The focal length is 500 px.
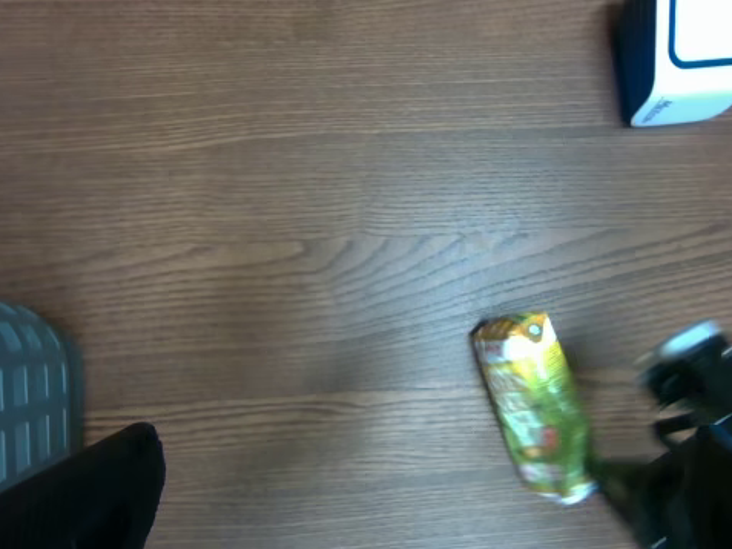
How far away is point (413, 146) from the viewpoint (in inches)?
16.50

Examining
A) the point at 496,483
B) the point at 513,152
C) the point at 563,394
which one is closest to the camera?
the point at 563,394

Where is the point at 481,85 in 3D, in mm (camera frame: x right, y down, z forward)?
(100, -164, 424)

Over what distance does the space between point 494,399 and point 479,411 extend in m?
0.02

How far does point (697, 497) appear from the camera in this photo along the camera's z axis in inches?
3.24

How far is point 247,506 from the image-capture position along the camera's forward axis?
393 millimetres

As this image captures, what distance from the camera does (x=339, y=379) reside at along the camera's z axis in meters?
0.40

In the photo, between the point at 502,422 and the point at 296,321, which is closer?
the point at 502,422

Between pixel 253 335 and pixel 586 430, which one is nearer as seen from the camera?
pixel 586 430

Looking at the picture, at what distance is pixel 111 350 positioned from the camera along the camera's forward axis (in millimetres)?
406

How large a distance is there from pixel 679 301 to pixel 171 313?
0.42 meters

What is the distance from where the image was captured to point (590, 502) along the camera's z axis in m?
0.39

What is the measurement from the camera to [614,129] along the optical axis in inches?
16.51

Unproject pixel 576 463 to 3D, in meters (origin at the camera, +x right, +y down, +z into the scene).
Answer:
(0.155, 0.140, 0.352)

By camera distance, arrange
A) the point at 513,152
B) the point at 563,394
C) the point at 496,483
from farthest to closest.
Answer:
the point at 513,152
the point at 496,483
the point at 563,394

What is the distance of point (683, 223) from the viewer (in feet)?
1.35

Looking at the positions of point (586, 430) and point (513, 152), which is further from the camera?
point (513, 152)

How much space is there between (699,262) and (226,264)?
402 millimetres

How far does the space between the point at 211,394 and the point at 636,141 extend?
417 mm

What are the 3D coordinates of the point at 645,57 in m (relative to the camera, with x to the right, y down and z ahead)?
(0.222, -0.173, 0.374)

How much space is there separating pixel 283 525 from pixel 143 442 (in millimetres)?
342

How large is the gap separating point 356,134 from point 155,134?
0.533 ft

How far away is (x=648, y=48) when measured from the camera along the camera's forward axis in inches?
14.49
